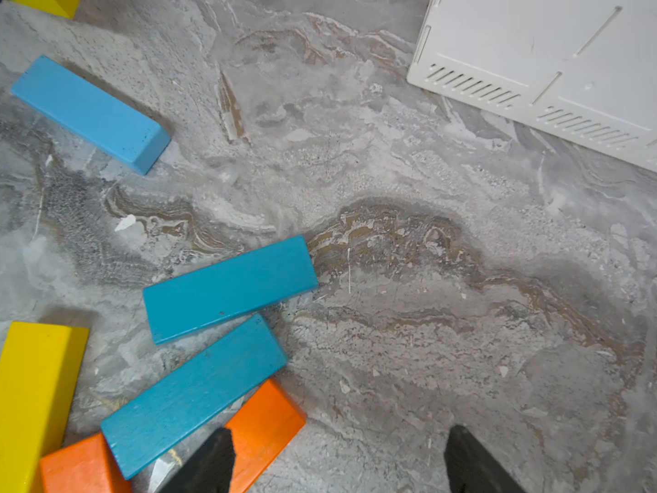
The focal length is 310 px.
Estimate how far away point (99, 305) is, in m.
0.175
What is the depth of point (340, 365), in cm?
17.7
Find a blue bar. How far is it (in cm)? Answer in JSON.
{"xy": [51, 88], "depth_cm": 18.4}
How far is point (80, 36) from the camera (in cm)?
21.0
